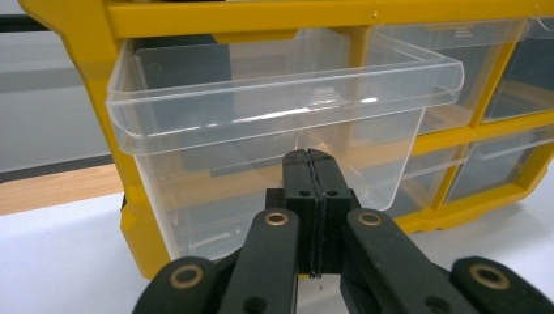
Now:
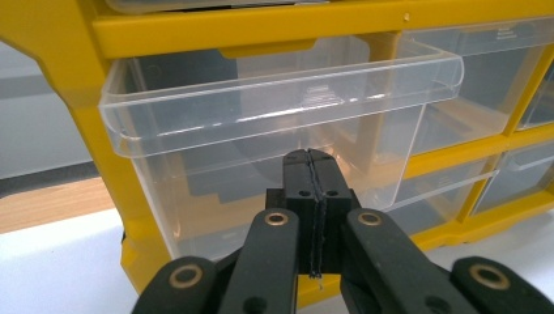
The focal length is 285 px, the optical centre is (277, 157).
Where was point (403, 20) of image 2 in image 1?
[372, 16]
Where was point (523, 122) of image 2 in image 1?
[486, 115]
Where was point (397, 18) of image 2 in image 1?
[367, 15]
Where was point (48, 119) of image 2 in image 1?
[41, 115]
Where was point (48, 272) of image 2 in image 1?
[46, 251]
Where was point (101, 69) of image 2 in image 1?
[113, 46]
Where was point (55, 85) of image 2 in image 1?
[74, 58]
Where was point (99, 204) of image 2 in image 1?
[95, 191]
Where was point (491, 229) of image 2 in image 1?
[463, 217]
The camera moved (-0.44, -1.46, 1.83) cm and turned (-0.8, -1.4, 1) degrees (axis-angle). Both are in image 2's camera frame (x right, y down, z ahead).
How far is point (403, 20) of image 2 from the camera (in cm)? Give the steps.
In image 1: (372, 16)
Lens distortion: small
With the camera's turn undone = (372, 16) rotated by (0.8, 1.4, -1) degrees = (378, 8)
Parallax in x = 378 - 403 = -25 px
Pixels from centre = 378 - 277 = 101 px
Depth = (focal length * move right - pixels from centre * move ahead) / parallax = (285 * (-0.44) - 101 * 1.83) / (-25) = (-125.4 - 184.83) / (-25) = -310.23 / (-25) = 12.4 cm
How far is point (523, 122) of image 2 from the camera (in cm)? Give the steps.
In image 1: (486, 115)
Lens distortion: small
With the camera's turn undone = (486, 115) rotated by (0.8, 1.4, -1) degrees = (497, 106)
Parallax in x = 497 - 523 = -26 px
Pixels from centre = 497 - 277 = 220 px
Depth = (focal length * move right - pixels from centre * move ahead) / parallax = (285 * (-0.44) - 220 * 1.83) / (-26) = (-125.4 - 402.6) / (-26) = -528 / (-26) = 20.3 cm
